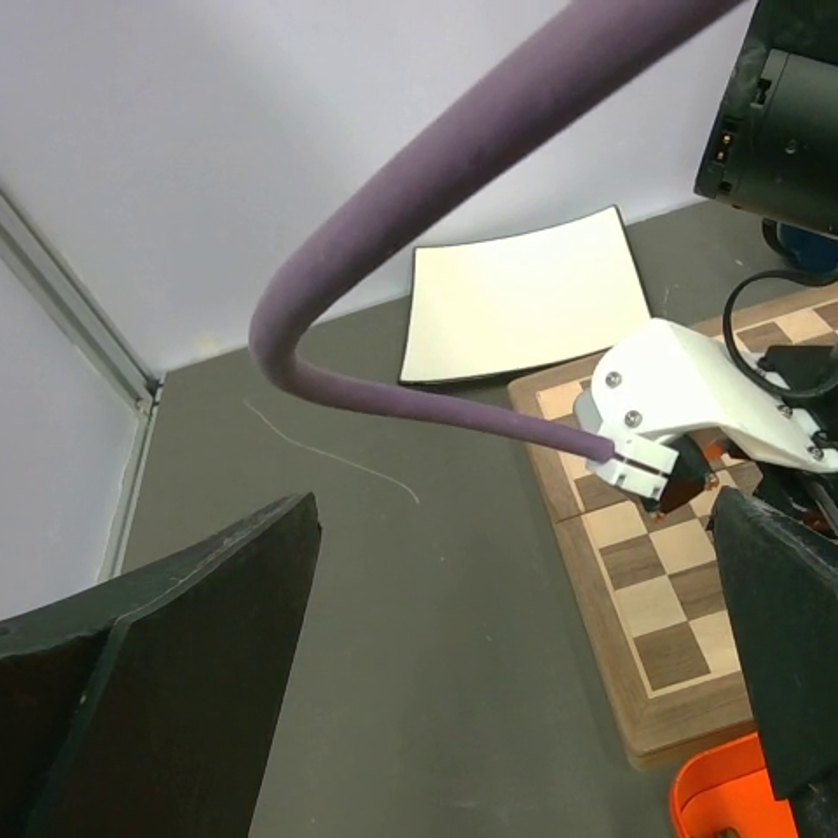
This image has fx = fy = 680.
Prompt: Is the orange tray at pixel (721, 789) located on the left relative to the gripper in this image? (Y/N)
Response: N.

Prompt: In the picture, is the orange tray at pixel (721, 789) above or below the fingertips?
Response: Below.

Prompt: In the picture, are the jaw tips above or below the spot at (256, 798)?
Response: Above.

